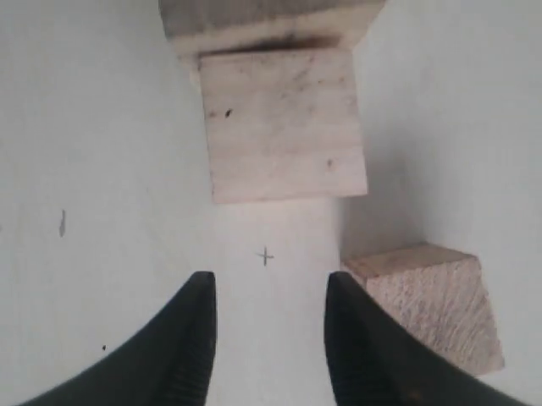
**farther from camera: the spot at (445, 323) or the spot at (38, 75)?**
The spot at (38, 75) is further away.

**Report the depth value at the spot at (167, 363).**
Close to 7.3 centimeters.

**At what distance from the camera does the spot at (479, 125) appear?**
22.1 centimeters from the camera.

